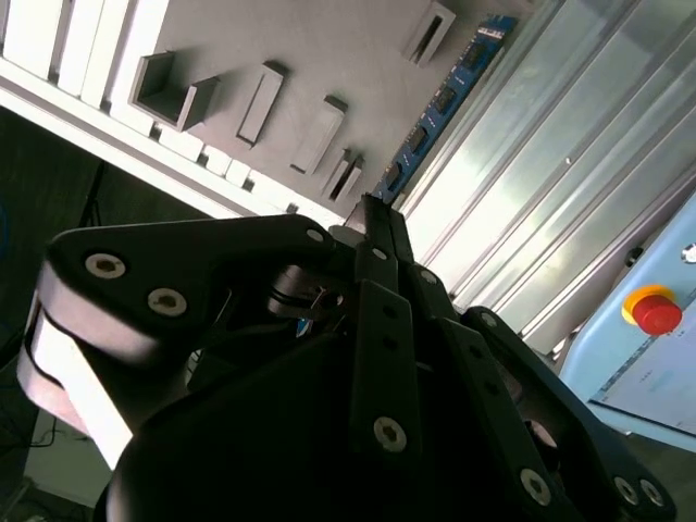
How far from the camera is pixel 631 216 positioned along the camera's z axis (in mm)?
332

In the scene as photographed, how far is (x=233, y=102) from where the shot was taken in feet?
1.002

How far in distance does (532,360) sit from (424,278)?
0.038 metres

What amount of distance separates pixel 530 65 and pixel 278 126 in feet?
0.581

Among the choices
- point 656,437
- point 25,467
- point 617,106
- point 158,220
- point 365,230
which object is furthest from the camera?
point 25,467

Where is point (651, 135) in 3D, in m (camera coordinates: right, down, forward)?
(0.217, -0.087, 0.302)

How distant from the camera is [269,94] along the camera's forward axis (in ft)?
0.956

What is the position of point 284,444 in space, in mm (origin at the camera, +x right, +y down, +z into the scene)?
(-9, 28, 65)

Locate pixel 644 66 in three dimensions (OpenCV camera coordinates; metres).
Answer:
(0.197, -0.126, 0.282)

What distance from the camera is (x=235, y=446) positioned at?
62 mm

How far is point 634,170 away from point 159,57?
0.342 m

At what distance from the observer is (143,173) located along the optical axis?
0.343m

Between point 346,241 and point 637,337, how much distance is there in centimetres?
31.8

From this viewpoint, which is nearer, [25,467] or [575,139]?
[575,139]

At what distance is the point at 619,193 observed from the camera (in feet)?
1.063

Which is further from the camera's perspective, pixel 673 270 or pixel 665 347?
pixel 665 347

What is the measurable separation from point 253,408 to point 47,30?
0.351 meters

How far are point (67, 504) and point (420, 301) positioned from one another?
2.505m

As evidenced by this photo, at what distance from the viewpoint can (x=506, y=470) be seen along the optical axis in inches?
2.72

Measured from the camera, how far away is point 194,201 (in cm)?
35.2

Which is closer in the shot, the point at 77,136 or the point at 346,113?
the point at 346,113

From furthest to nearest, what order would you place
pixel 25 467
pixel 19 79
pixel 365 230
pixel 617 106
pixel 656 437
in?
pixel 25 467 > pixel 656 437 > pixel 19 79 > pixel 617 106 > pixel 365 230

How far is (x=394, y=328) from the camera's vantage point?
0.093 metres
